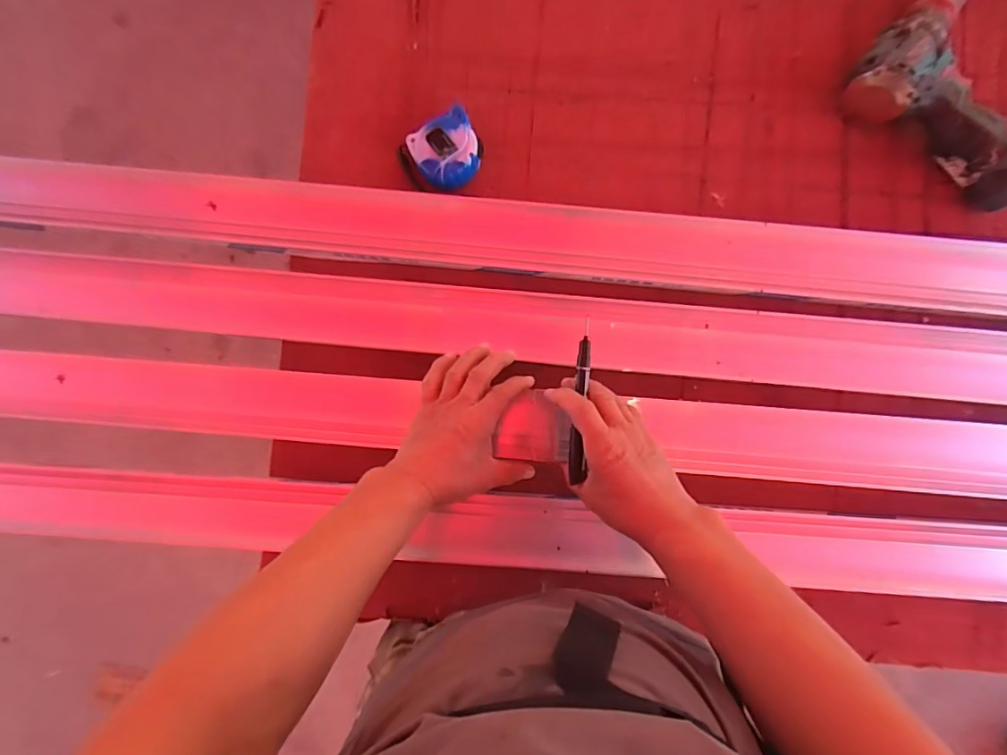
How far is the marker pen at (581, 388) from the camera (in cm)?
44.6
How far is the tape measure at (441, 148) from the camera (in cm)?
53.3
